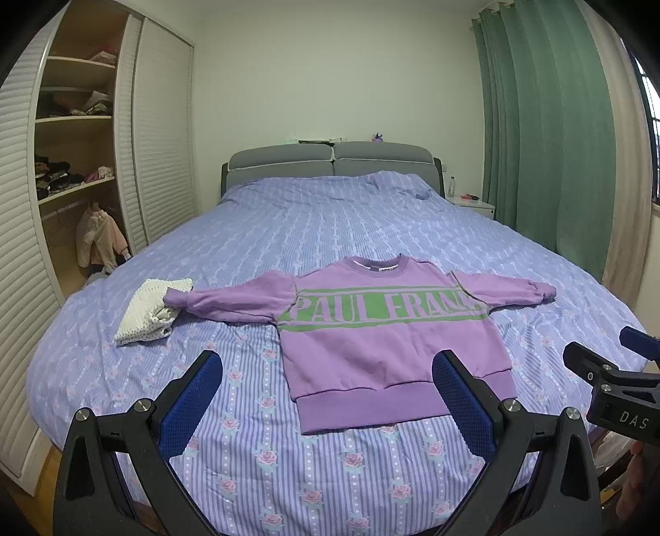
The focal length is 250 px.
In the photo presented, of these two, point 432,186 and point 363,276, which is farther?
point 432,186

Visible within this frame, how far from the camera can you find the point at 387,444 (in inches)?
9.24

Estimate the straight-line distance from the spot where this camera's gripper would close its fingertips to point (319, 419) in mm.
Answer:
185

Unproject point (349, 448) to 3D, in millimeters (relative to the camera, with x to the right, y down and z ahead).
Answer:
(26, 187, 235)

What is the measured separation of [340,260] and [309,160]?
61.00 inches

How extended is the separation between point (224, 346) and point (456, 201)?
222.5cm

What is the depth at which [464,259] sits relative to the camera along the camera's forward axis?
60.0 centimetres

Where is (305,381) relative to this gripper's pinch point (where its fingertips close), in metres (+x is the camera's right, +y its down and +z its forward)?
(-0.027, 0.094, 0.173)

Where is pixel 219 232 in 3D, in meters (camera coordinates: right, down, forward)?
(-0.403, -0.179, 0.883)

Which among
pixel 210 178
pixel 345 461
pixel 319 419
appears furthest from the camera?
pixel 210 178

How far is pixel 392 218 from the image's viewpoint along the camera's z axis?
0.938m

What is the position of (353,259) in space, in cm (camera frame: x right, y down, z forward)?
(5.9, -4.5, 54.9)

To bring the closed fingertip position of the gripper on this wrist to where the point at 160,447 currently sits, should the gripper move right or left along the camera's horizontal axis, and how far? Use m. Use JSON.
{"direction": "left", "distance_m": 0.049}

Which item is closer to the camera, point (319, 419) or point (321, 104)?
point (319, 419)

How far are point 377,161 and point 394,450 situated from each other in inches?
76.96

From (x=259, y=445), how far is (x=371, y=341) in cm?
21.0

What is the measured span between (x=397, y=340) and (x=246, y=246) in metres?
0.535

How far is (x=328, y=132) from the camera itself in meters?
1.913

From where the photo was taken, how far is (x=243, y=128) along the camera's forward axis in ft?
6.107

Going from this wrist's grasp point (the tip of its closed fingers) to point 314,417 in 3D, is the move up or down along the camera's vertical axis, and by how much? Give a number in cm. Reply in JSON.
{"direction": "down", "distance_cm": 12.7}

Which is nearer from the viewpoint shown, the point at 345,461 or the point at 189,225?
the point at 345,461

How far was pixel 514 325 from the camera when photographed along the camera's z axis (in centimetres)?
37.0

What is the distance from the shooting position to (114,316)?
0.413 m

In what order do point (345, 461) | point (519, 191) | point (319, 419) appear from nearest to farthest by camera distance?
point (345, 461) < point (319, 419) < point (519, 191)

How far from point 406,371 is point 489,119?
8.034ft

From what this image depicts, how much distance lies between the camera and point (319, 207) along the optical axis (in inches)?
45.96

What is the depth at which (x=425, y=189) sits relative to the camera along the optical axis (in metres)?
1.445
